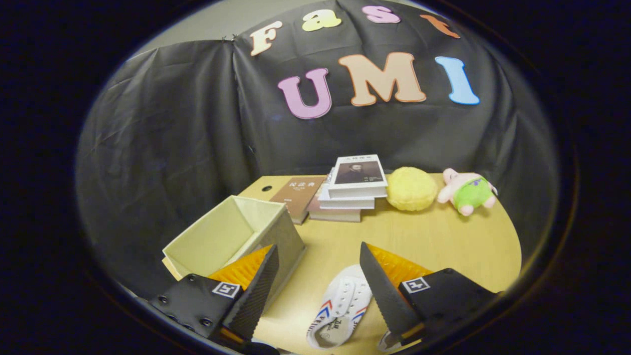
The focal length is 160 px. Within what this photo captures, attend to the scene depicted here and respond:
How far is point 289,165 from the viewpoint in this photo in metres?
1.057

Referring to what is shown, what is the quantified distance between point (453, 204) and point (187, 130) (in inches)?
49.57

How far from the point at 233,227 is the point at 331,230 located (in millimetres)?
280

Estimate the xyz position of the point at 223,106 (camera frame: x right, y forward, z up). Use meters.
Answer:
(-0.590, 0.847, 0.526)

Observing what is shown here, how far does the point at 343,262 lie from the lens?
331mm

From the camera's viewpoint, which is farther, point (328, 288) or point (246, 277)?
point (328, 288)

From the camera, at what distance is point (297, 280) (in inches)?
11.81

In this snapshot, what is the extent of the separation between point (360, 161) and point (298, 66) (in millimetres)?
684

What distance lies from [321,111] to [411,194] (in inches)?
25.49

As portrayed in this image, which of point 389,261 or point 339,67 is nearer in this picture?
point 389,261

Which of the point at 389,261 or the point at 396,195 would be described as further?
the point at 396,195

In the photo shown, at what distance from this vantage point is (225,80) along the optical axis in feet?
2.607

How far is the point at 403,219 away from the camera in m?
0.407

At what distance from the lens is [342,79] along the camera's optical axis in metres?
0.658

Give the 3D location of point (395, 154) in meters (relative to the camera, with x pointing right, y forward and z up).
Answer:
(0.397, 0.743, 0.132)

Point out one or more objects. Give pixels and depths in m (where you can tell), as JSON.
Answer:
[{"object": "yellow plush ball", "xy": [411, 189], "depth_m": 0.406}, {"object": "wooden table", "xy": [447, 242], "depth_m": 0.276}, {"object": "pink-and-green plush toy", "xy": [469, 192]}, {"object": "pale storage box", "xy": [231, 232], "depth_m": 0.394}, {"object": "white shoe", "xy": [341, 305], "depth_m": 0.191}, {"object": "brown book", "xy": [298, 195], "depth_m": 0.593}]

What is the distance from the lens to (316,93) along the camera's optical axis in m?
0.752

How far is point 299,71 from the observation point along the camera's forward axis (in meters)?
0.711
